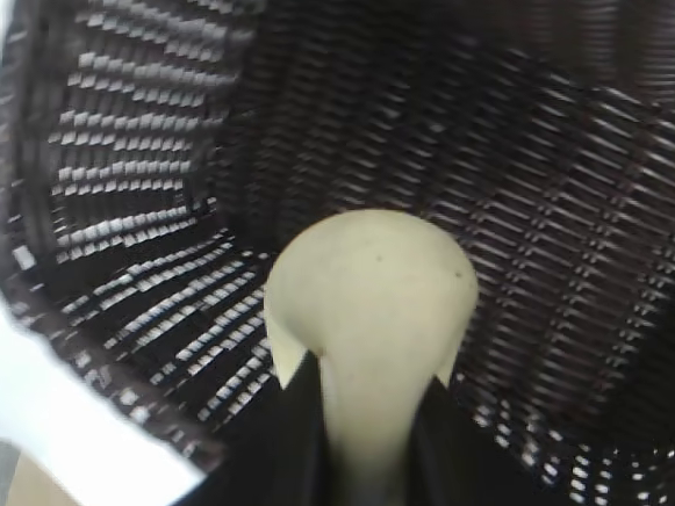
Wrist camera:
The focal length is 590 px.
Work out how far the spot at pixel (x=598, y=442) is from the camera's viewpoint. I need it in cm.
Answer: approximately 22.8 cm
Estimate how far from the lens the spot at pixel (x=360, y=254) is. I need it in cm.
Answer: approximately 11.5 cm
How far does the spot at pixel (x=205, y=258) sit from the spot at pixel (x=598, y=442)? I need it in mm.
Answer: approximately 178 mm
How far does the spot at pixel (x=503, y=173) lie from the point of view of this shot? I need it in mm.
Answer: approximately 231 mm
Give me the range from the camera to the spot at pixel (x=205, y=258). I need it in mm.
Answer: approximately 269 mm
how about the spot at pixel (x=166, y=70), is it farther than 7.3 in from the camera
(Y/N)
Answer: Y
